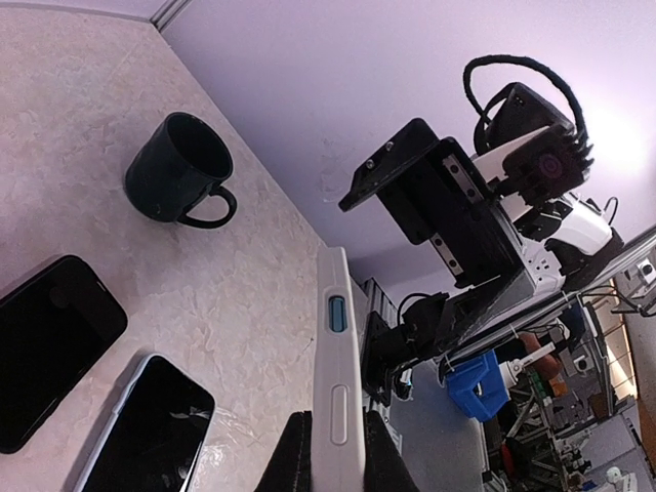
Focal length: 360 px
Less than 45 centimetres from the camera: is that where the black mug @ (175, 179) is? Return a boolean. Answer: true
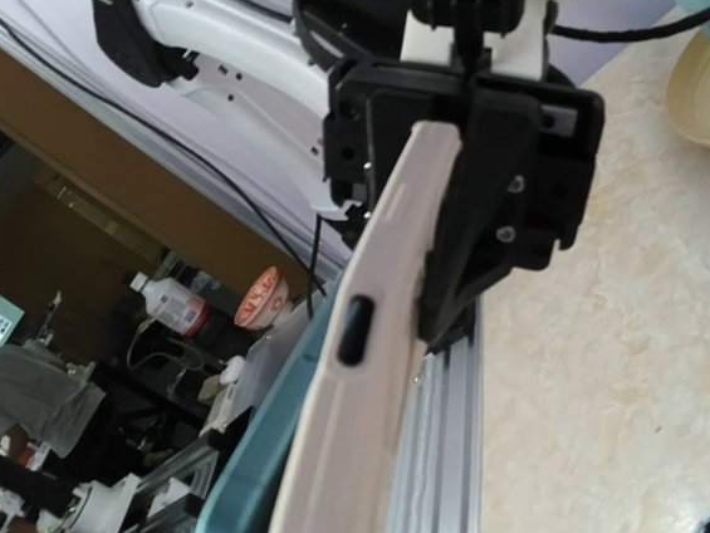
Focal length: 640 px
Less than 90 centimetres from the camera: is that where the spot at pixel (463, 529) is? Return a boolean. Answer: true
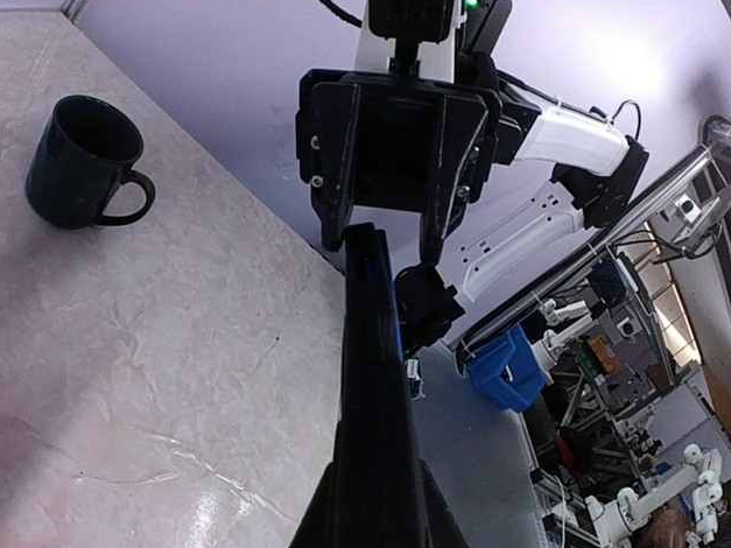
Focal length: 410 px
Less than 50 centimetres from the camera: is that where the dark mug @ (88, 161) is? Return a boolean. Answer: true
